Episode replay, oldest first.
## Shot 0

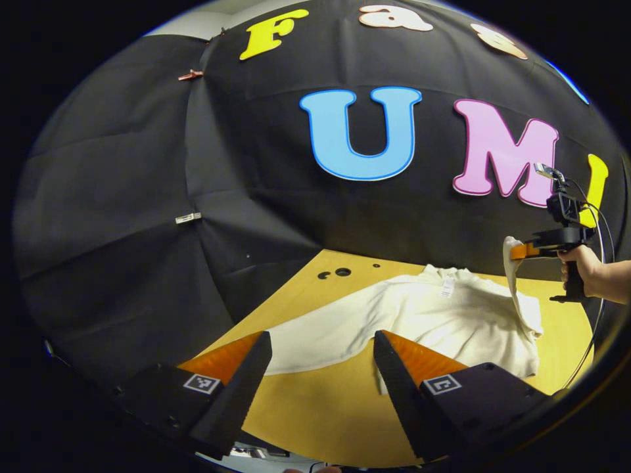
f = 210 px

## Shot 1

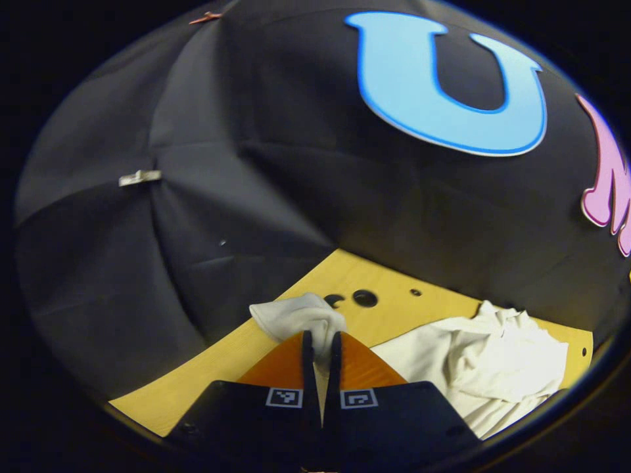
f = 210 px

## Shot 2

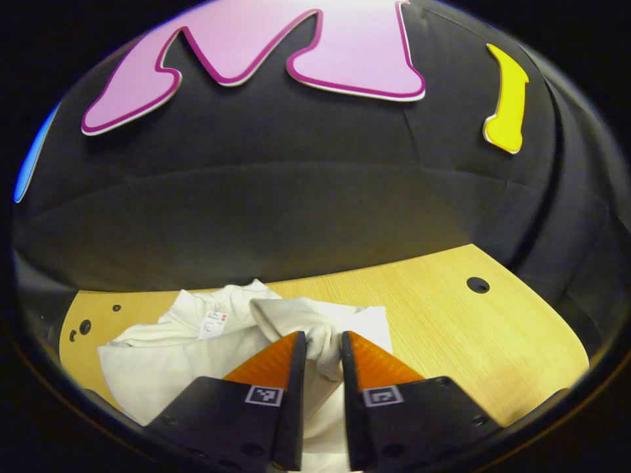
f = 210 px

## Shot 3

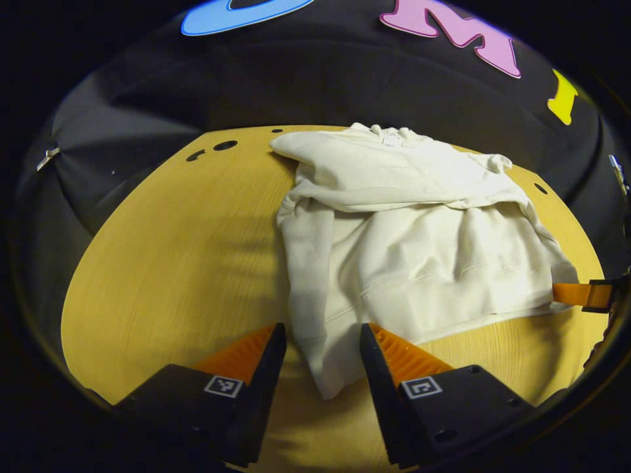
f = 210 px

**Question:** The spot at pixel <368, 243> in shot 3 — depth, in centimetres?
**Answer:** About 18.1 cm.

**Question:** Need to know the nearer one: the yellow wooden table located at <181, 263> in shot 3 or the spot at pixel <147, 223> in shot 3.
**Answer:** The yellow wooden table located at <181, 263> in shot 3 is closer.

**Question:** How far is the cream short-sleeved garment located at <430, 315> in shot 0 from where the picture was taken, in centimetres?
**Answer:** Around 44.3 cm.

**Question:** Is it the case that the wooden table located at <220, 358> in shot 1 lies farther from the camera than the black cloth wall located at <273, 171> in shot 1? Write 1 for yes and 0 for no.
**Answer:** 0

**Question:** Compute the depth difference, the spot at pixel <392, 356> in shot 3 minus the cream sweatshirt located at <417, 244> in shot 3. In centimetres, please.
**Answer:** Approximately -9.3 cm.

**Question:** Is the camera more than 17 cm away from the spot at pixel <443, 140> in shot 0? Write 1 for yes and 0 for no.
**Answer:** 1

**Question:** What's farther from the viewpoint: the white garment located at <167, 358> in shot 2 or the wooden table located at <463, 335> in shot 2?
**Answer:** It's the wooden table.

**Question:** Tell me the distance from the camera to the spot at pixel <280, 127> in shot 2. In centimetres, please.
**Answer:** I'd estimate 20.8 cm.

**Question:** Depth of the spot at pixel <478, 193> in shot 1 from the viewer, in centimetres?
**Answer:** Maybe 23.9 cm.

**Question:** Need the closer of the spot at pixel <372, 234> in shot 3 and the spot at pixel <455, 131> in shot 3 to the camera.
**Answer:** The spot at pixel <372, 234> in shot 3 is closer to the camera.

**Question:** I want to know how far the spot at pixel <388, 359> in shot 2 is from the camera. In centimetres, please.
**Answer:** Roughly 8.4 cm from the viewpoint.

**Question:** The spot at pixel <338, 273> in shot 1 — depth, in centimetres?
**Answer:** I'd say 46.3 cm.

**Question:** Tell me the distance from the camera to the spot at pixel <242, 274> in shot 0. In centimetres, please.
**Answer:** Depth: 80.2 cm.

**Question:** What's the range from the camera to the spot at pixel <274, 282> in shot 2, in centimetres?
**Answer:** Estimated at 37.6 cm.

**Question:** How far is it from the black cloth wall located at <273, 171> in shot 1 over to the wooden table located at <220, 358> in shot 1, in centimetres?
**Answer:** They're about 41.4 cm apart.

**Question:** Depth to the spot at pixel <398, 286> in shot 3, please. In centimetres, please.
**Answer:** Somewhere near 15.1 cm.

